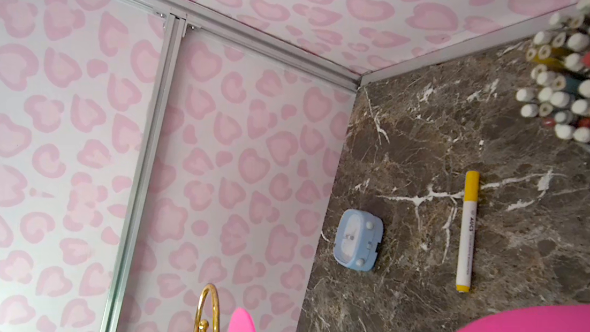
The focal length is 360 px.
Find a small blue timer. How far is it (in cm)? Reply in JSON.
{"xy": [361, 228], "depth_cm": 57.1}
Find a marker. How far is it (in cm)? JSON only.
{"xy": [468, 222], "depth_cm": 43.6}
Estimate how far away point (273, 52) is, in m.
0.74
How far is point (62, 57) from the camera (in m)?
0.65
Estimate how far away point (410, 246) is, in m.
0.53
